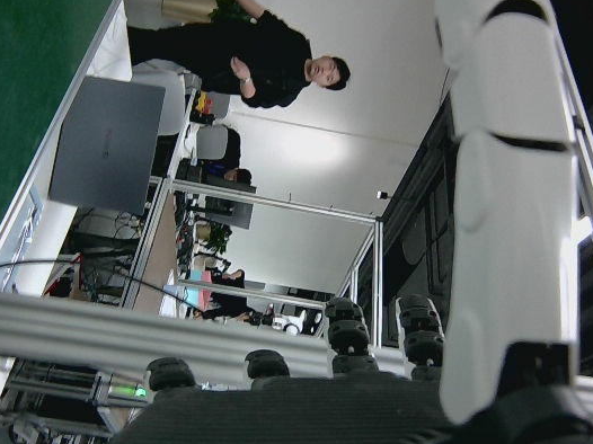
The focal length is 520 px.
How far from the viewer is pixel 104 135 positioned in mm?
1214

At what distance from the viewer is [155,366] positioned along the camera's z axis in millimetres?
221

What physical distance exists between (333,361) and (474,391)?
11.9 centimetres

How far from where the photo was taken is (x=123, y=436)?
9.3 centimetres

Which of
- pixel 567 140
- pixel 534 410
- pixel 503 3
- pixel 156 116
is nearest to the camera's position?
pixel 534 410

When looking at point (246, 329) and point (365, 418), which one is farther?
point (246, 329)

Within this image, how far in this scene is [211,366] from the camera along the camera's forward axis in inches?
21.08

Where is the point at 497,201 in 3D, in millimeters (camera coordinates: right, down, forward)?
(34, -3, 87)

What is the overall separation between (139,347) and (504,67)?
49.7 cm

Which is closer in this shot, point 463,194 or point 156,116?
point 463,194

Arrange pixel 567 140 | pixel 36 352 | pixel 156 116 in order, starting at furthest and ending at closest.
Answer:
pixel 156 116
pixel 36 352
pixel 567 140

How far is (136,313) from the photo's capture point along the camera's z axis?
1.800 ft

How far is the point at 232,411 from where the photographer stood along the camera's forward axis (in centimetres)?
9.9

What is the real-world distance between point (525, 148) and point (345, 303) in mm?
156

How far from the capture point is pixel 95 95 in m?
1.211

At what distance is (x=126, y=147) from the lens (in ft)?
3.981

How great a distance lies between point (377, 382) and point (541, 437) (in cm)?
4.2

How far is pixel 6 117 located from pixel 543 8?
417 millimetres

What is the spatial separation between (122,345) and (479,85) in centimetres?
49.6

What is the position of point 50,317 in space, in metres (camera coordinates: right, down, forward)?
(-0.250, 0.097, 0.532)

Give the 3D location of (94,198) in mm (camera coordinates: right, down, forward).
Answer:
(-470, -53, 1221)

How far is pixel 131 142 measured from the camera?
3.979 ft
